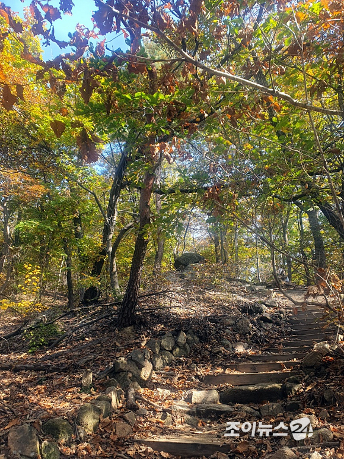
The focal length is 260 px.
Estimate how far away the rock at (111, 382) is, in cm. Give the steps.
Edges: (102, 384), (118, 384)
Physical size: about 24.3 cm
Size in the image = 118 - 102 = 16 px
Distance from the camera = focal length * physical size / size in the image = 260 * 24.3 / 16 = 394.9 cm
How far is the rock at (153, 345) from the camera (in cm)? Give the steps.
Edges: (153, 338), (153, 353)
Physical size: about 30.0 cm
Size in the image = 353 - 338 = 15 px
Distance from the camera = focal length * physical size / size in the image = 260 * 30.0 / 15 = 520.0 cm
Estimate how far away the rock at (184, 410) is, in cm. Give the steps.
Edges: (169, 408), (196, 409)
Physical size: about 37.6 cm
Size in the image = sqrt((196 - 169)^2 + (409 - 408)^2) = 27 px
Distance from the camera = focal length * physical size / size in the image = 260 * 37.6 / 27 = 362.1 cm
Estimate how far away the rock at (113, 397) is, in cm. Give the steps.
Edges: (107, 387), (117, 408)
Physical size: about 33.2 cm
Size in the image = sqrt((117 - 107)^2 + (408 - 387)^2) = 23 px
Distance from the camera = focal length * physical size / size in the image = 260 * 33.2 / 23 = 375.3 cm
